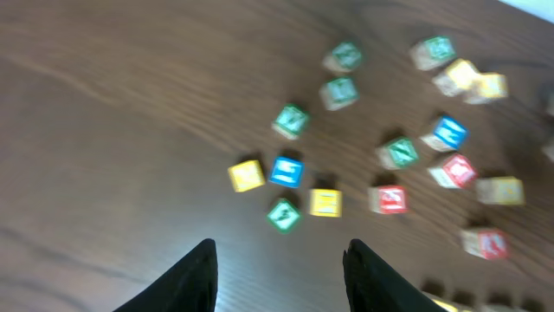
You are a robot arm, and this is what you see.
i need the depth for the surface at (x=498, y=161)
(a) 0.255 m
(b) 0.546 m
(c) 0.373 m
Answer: c
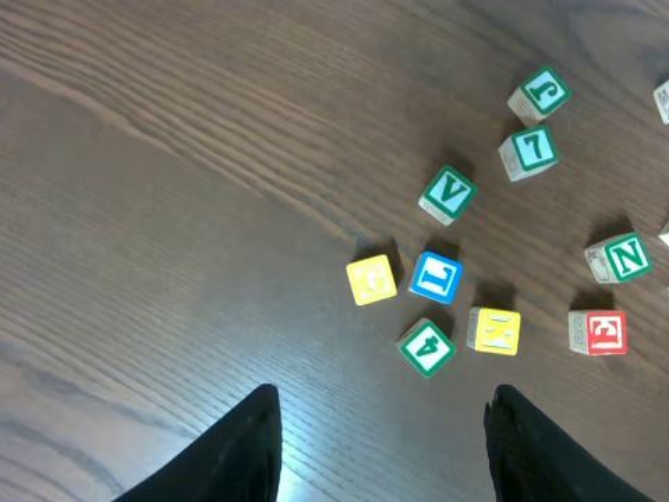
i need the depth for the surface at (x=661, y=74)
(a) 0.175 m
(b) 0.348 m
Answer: b
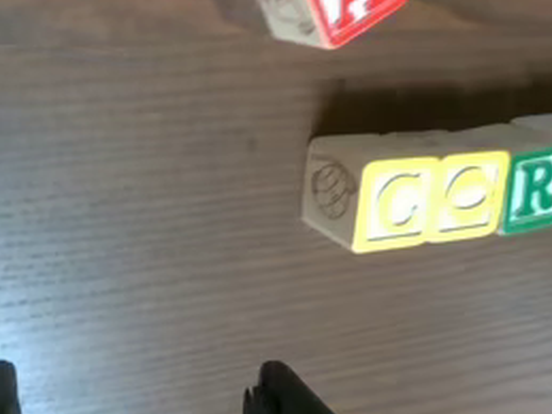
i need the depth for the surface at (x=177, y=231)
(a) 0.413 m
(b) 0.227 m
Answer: b
